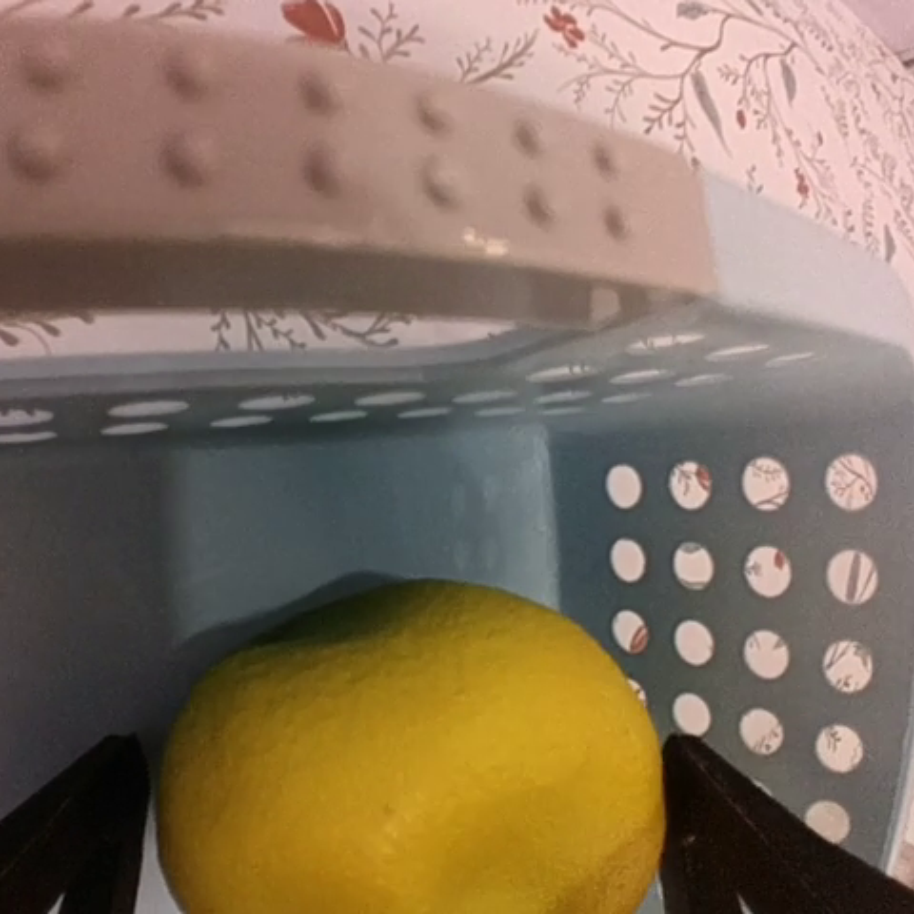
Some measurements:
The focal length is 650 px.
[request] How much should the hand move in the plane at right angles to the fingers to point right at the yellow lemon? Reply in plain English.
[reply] Aiming the tool tip at the yellow lemon without moving forward requires 0.3 cm to the right and 2.7 cm up.
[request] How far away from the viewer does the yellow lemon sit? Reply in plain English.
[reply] The yellow lemon is at a depth of 6.9 cm.
